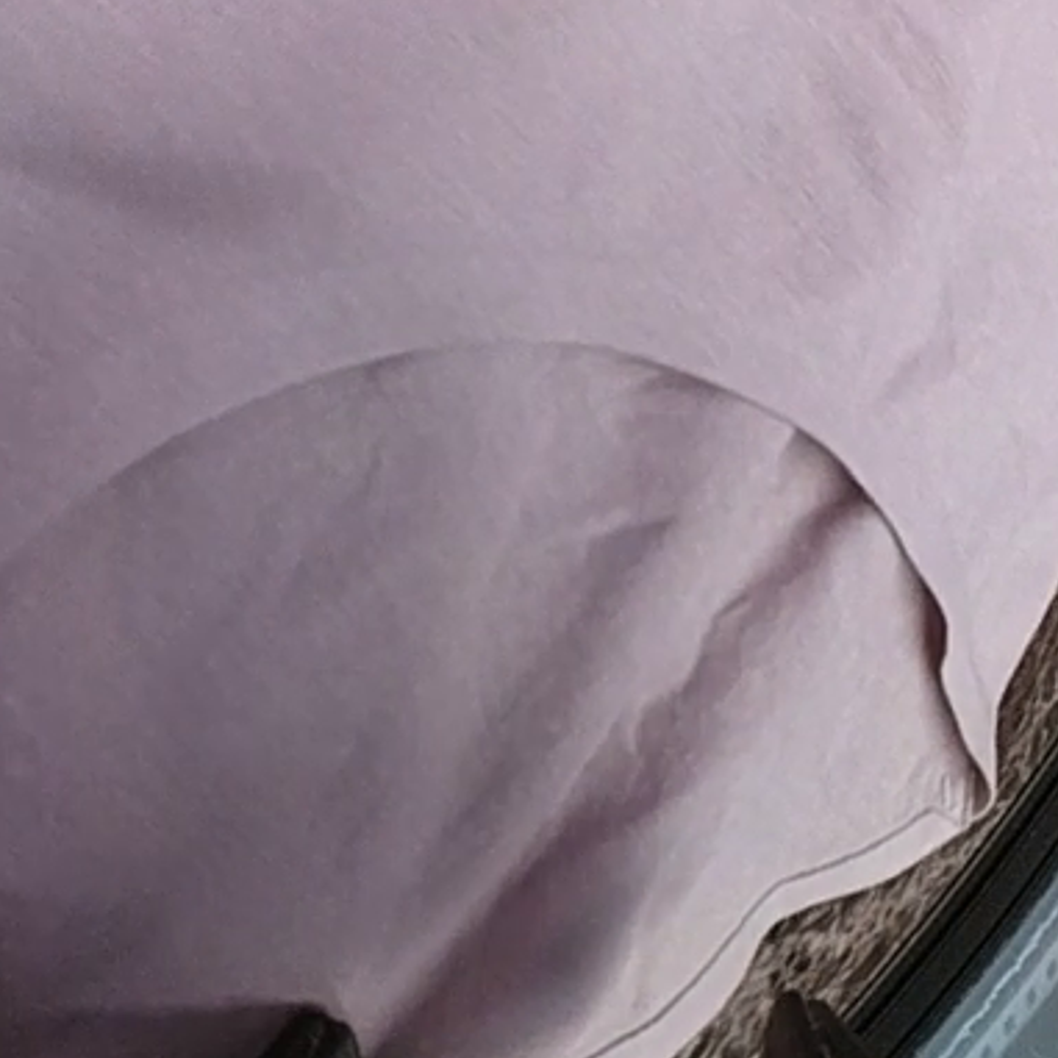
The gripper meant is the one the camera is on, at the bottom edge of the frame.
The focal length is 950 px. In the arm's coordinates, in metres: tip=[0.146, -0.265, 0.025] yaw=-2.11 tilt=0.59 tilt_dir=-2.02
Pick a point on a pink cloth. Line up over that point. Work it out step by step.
Pink cloth: pixel (431, 406)
Spot straight below the gripper: (499, 984)
Offset right in the image ≈ -0.003 m
Offset up in the image ≈ 0.067 m
Image right, in the arm's axes = (cos(yaw), sin(yaw)) = (cos(-2.11), sin(-2.11)) = (-0.513, -0.858)
Image up, in the arm's axes = (-sin(yaw), cos(yaw)) = (0.858, -0.513)
Move = offset right × image right + offset up × image up = -0.003 × (-0.513, -0.858) + 0.067 × (0.858, -0.513) = (0.059, -0.032) m
Goal = tip + move = (0.146, -0.265) + (0.059, -0.032) = (0.205, -0.297) m
Length of the move = √(0.059² + (-0.032)²) = 0.067 m
Lined up already (within 0.02 m)? 0.067 ≥ 0.02, so no
